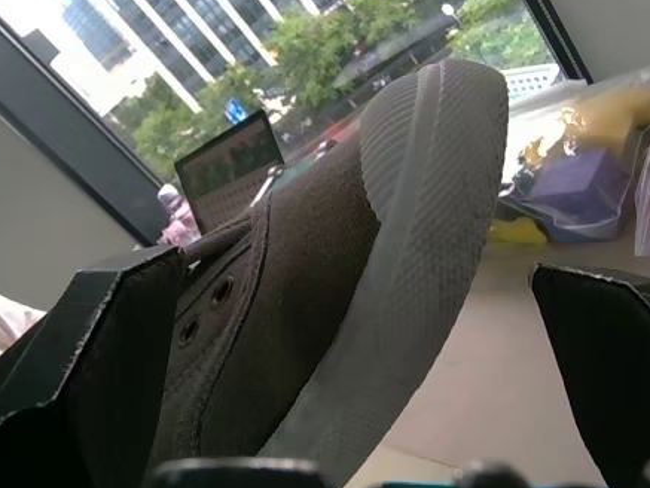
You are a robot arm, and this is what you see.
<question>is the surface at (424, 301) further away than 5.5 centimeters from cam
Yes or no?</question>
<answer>yes</answer>
